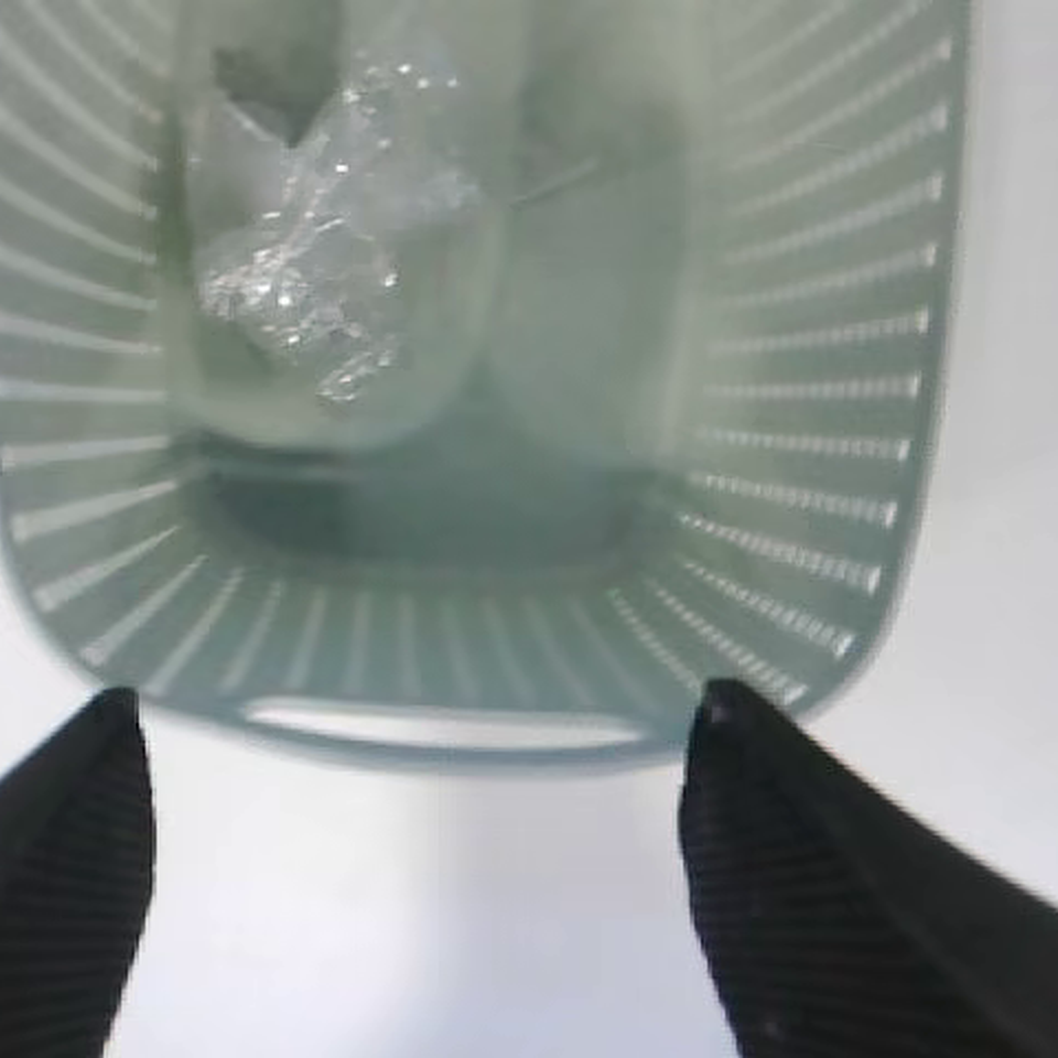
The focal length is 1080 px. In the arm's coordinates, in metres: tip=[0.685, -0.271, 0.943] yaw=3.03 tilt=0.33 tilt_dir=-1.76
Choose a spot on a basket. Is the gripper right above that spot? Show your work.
Basket: pixel (818, 441)
Spot straight below the gripper: (390, 533)
Gap right in the picture ≈ 0.086 m
Gap up in the picture ≈ 0.025 m
Picture right, in the arm's axes = (cos(yaw), sin(yaw)) = (cos(3.03), sin(3.03)) = (-0.994, 0.111)
Picture up, in the arm's axes = (-sin(yaw), cos(yaw)) = (-0.111, -0.994)
Move = gap right × picture right + gap up × picture up = 0.086 × (-0.994, 0.111) + 0.025 × (-0.111, -0.994) = (-0.088, -0.015) m
Goal = tip + move = (0.685, -0.271) + (-0.088, -0.015) = (0.597, -0.286) m
Distance to move = √((-0.088)² + (-0.015)²) = 0.089 m
Lined up (within 0.02 m)? 0.089 ≥ 0.02, so no
